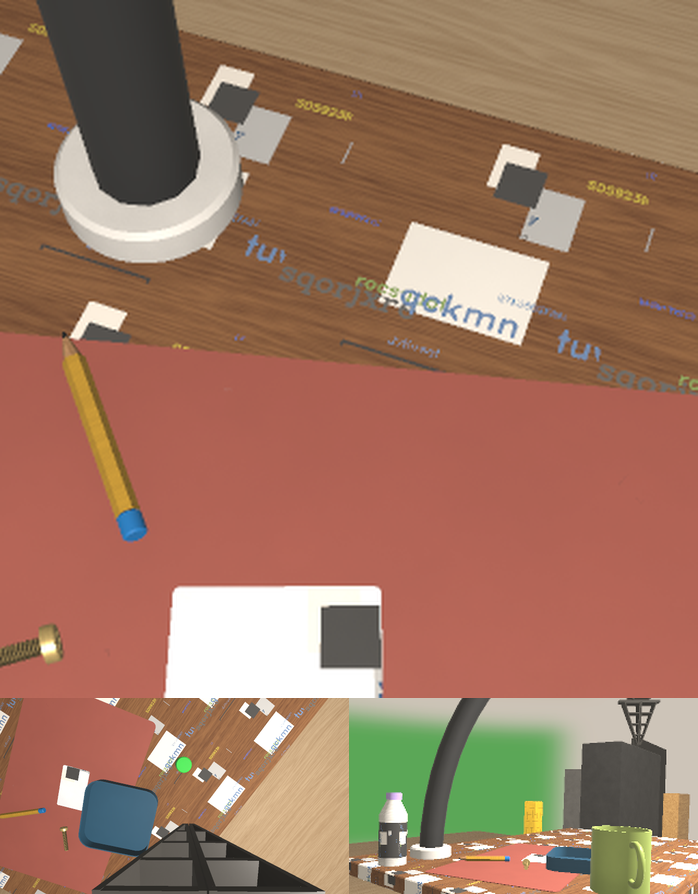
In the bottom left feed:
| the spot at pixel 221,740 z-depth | 39.7cm |
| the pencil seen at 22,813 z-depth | 40.6cm |
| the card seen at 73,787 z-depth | 40.7cm |
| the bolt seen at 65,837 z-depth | 41.7cm |
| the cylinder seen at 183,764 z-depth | 33.6cm |
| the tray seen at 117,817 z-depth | 41.9cm |
